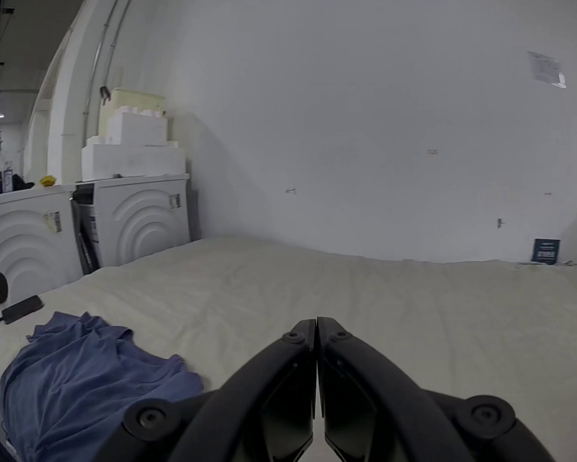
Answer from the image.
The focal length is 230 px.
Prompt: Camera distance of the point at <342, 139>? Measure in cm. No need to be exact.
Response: 97

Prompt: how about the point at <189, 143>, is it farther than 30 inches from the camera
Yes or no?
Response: Yes

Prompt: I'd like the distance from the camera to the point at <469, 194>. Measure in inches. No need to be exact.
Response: 31

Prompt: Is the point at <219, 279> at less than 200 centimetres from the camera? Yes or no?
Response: Yes

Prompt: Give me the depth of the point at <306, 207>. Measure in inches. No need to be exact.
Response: 44

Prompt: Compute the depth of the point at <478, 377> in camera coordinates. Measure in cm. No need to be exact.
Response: 27

